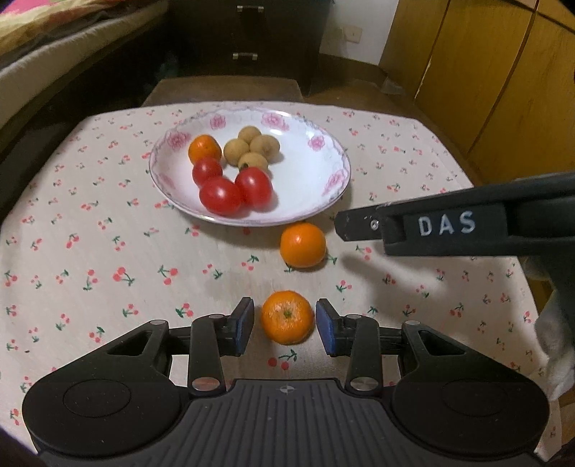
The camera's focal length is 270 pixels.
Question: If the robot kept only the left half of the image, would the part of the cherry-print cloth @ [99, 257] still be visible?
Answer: yes

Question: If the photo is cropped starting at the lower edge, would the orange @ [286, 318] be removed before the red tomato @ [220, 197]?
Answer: yes

